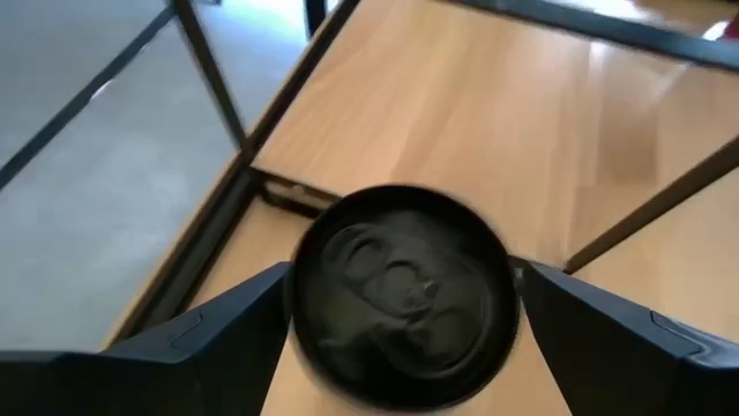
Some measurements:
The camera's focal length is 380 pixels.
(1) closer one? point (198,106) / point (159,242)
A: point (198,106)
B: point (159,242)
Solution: B
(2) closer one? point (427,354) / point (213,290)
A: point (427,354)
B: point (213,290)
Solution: A
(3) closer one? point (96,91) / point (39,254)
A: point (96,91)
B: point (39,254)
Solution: B
